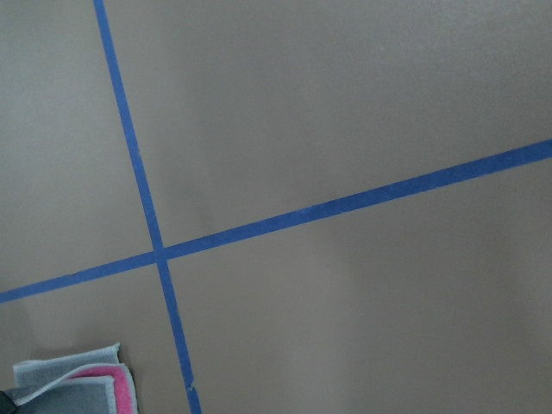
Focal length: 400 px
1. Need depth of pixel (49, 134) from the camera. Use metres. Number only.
0.359
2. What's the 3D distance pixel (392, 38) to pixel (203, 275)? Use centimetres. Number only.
21.3
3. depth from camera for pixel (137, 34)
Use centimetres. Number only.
32.3
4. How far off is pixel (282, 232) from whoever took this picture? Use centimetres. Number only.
28.2
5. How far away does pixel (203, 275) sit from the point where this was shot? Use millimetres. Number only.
305
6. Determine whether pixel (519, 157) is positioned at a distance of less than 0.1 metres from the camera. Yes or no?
No
